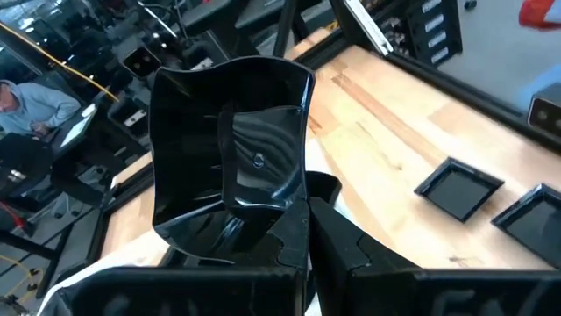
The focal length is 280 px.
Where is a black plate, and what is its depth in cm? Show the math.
Position in the image: (458, 187)
Edge pixels: (439, 166), (479, 206)
Size in the image = √((479 − 439)² + (206 − 166)²) = 57 px
Actual size ≈ 6.2 cm
Distance = focal length × actual size ÷ size in the image = 280 × 6.2 ÷ 57 = 30.5 cm
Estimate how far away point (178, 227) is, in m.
0.140
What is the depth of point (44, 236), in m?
3.256
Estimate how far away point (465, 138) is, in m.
0.355
